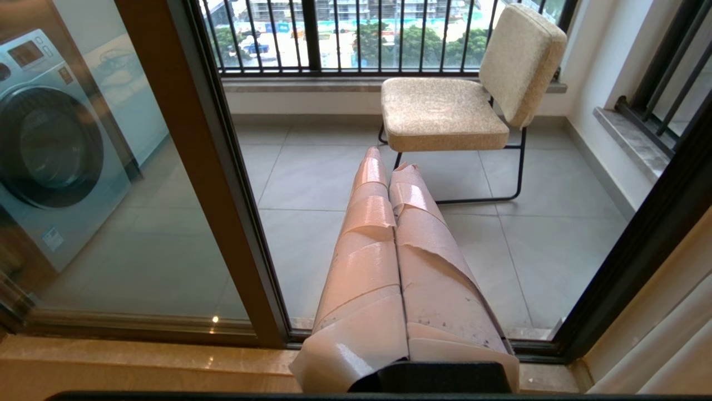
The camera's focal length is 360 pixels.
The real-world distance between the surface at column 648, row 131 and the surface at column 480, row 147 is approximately 0.82m.
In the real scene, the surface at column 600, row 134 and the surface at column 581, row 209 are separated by 0.49m, point to point.
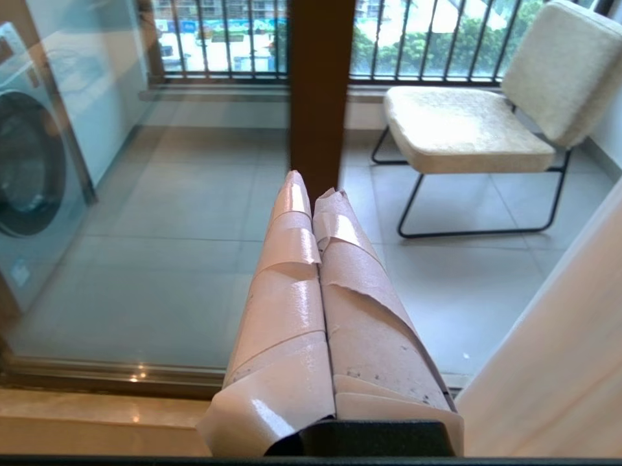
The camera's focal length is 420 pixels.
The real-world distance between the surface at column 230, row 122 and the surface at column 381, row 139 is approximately 1.65m.
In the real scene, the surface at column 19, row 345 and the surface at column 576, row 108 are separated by 1.89m, point to point.
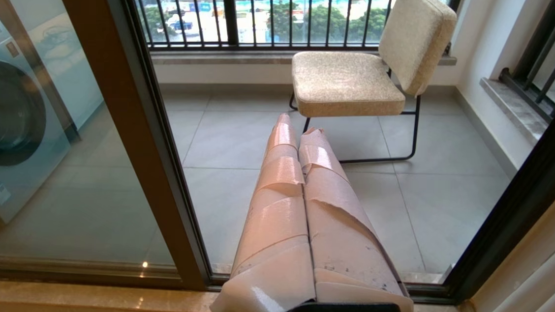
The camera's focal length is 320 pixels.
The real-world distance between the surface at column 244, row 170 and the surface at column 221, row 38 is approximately 1.11m.
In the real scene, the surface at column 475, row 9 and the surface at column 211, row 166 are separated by 1.82m, point to point.
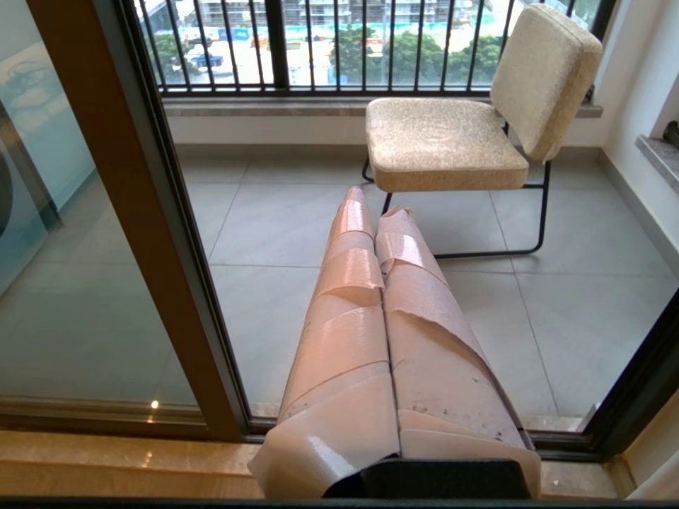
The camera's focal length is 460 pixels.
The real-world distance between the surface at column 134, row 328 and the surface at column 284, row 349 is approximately 0.66m.
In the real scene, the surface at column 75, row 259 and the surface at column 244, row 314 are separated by 0.88m, point to point.
